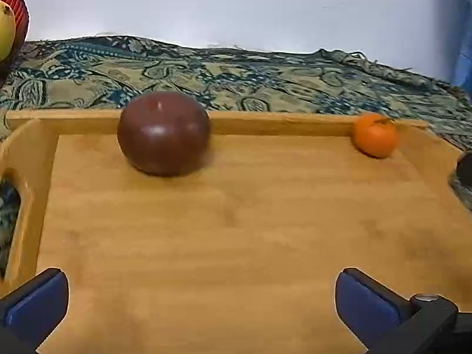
If this photo were mirrored left-to-right, would the round dark brown fruit at column 163, row 131 then appear to the right of the small orange mandarin at column 375, row 134?
yes
If the small orange mandarin at column 375, row 134 were dragged vertically to the bottom of the photo, would the bottom-left quarter contain it?
no
